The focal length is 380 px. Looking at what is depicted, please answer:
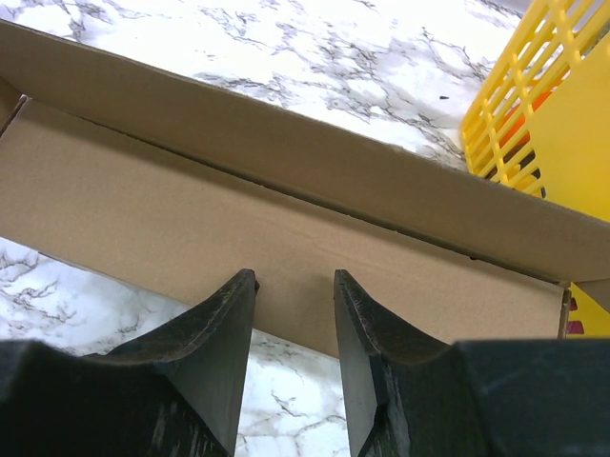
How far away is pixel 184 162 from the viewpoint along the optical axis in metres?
0.16

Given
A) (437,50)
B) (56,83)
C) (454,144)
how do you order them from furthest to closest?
(437,50) → (454,144) → (56,83)

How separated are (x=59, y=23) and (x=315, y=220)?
1.337 feet

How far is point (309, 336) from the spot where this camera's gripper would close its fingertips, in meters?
0.03

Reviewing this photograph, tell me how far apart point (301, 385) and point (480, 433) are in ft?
0.99

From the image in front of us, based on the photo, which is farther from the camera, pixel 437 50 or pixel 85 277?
pixel 437 50

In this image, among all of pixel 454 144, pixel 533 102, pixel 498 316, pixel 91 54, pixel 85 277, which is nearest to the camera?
pixel 91 54

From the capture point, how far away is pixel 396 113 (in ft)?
1.30

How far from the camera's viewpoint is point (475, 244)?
0.15 metres

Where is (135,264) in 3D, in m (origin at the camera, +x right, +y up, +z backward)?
(-0.070, -0.014, -0.151)

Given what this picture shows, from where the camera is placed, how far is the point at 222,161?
154mm

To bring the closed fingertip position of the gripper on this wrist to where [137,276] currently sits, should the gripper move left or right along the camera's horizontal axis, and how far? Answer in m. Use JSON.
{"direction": "left", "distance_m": 0.063}

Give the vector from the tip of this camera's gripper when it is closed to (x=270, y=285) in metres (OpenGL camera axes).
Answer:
(-0.009, -0.003, -0.006)

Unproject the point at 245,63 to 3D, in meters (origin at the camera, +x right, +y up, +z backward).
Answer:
(-0.066, 0.178, -0.396)

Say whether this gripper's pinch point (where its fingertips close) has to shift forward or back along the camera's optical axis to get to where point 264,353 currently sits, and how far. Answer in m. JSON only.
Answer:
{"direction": "forward", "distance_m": 0.166}

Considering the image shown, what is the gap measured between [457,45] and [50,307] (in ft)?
1.62

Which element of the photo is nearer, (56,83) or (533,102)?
(56,83)

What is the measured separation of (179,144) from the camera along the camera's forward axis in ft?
0.50

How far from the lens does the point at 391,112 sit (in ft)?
1.30

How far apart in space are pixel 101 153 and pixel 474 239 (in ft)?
0.52

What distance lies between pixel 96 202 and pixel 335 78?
31.3 cm

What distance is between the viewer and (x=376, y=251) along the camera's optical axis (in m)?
0.16

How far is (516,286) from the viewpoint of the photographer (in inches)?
6.31

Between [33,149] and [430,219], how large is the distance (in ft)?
0.54

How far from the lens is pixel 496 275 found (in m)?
0.16

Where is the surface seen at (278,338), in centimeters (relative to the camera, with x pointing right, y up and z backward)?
(-1.2, -4.6, -16.0)

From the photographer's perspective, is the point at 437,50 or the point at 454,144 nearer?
the point at 454,144
